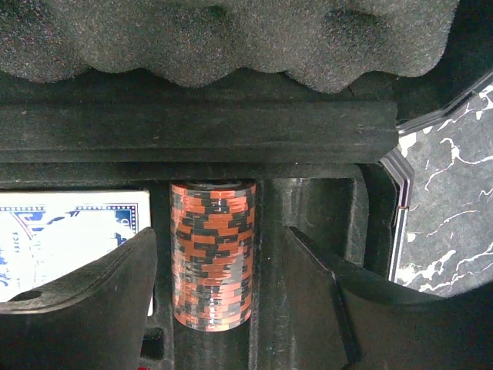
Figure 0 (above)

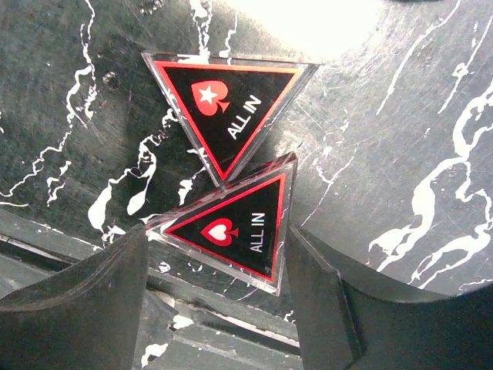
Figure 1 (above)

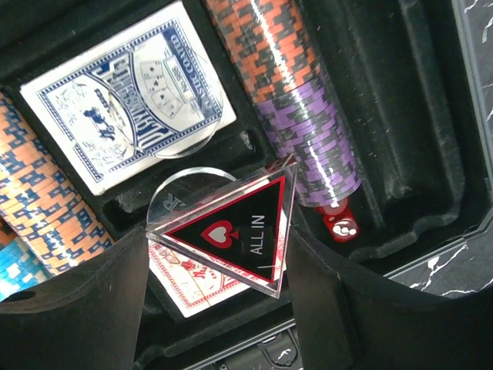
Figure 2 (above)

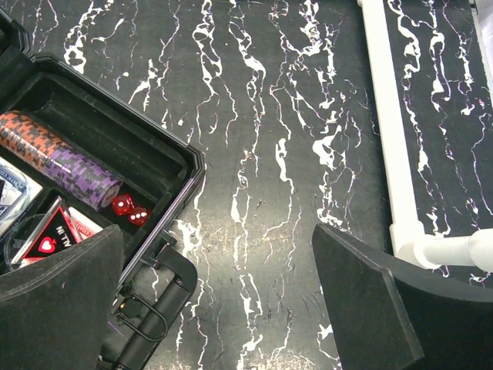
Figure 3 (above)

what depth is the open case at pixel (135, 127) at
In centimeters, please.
34.2 cm.
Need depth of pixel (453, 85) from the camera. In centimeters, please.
46.2 cm.
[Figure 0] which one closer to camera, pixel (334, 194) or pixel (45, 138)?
Pixel (45, 138).
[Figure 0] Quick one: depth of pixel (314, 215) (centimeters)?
18.5 cm.
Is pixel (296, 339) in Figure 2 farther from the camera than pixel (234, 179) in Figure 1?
Yes.
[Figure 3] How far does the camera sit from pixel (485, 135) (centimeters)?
44.8 cm.
